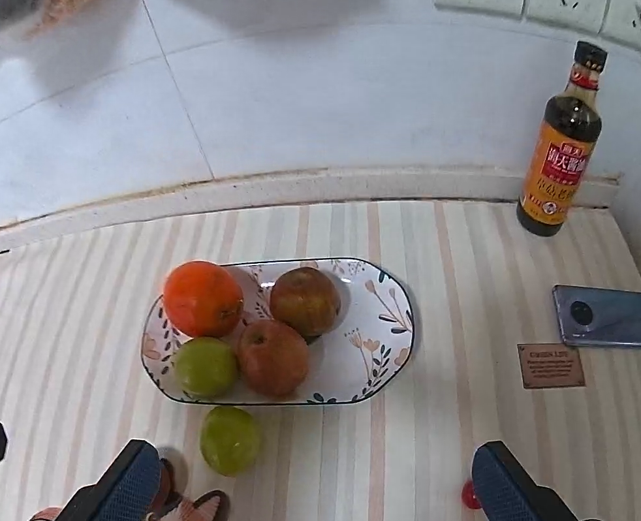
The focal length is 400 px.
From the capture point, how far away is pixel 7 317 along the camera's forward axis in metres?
0.482

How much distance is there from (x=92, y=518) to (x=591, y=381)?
43.4 centimetres

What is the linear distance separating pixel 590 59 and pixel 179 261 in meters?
0.512

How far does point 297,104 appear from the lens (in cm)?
42.0

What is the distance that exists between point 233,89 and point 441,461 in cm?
42.1

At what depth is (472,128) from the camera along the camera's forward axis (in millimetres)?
429

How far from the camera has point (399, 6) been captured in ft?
1.051

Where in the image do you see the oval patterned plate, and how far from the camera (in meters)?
(386,346), 0.375 meters

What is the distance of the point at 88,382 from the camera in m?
0.399

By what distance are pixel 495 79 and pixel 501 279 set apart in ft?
0.727

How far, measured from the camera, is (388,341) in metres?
0.378

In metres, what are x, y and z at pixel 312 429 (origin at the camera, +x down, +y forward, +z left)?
(0.153, 0.345, 0.007)

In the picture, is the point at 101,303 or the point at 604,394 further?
the point at 101,303

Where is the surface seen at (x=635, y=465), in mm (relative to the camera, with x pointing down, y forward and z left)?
(186, 274, -322)

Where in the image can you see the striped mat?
[448,444]

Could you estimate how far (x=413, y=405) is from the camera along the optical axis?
0.349 m

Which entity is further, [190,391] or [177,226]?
[177,226]

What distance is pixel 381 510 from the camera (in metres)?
0.293

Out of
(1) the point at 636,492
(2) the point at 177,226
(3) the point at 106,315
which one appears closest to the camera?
(1) the point at 636,492
